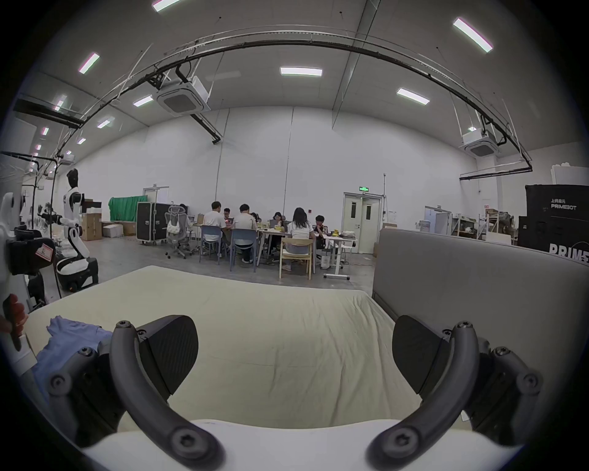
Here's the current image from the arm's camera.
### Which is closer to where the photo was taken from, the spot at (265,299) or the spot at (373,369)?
spot at (373,369)

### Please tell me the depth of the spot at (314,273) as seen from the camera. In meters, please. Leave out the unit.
3.56

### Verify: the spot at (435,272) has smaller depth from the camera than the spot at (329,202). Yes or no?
yes

